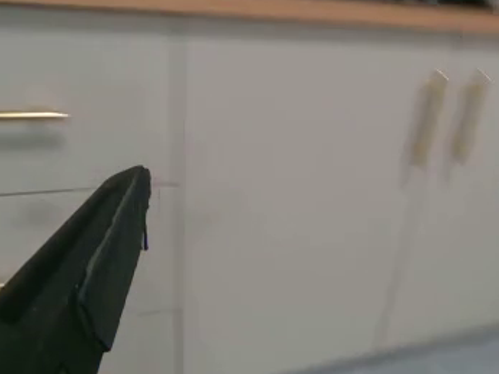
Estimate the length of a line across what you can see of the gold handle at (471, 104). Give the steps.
Real size ~ 16.7 cm
Endpoints: (457, 160), (481, 71)
Size in pixels = sqrt((481 - 457)**2 + (160 - 71)**2) = 92 px
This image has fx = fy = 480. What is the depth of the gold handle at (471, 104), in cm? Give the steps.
Distance = focal length * real size / size in pixels = 480 * 16.7 / 92 = 87.1 cm
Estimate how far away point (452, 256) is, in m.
1.032
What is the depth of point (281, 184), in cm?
77.9
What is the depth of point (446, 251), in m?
1.017
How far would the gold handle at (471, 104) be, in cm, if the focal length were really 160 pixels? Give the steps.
Distance = focal length * real size / size in pixels = 160 * 16.7 / 92 = 29.0 cm
